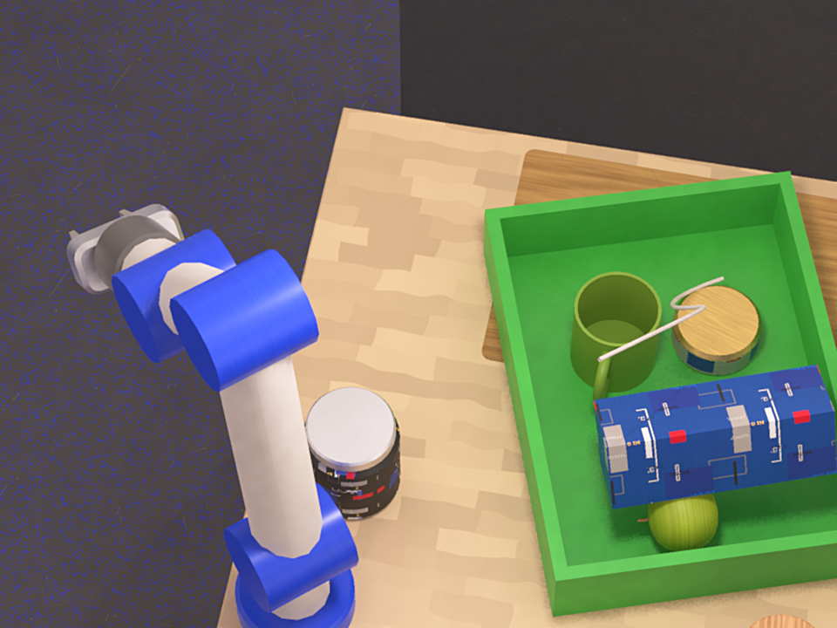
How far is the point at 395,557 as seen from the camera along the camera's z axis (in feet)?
8.742

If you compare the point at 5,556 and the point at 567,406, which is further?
the point at 5,556

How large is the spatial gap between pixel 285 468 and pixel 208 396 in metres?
1.363

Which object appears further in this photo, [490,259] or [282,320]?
[490,259]

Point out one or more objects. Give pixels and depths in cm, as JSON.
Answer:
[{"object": "mug", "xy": [612, 325], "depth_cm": 278.5}, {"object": "box", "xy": [716, 436], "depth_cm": 257.5}]

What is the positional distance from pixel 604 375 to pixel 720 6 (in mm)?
712

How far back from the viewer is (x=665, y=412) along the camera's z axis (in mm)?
2600

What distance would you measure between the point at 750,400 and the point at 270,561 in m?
0.460

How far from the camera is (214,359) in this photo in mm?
2245

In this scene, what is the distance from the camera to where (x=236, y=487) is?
12.091 ft

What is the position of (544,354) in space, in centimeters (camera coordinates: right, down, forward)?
(12.1, 3.9, 277.3)

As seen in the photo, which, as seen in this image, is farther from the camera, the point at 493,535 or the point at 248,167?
the point at 248,167

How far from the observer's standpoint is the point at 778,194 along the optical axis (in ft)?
9.204

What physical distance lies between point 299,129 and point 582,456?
135.4cm

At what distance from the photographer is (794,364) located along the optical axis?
2.767 metres

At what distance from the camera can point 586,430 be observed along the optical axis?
273.0 centimetres

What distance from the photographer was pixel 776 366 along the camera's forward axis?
2766mm

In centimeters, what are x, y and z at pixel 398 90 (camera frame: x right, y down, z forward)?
(-2.8, -31.1, 400.7)
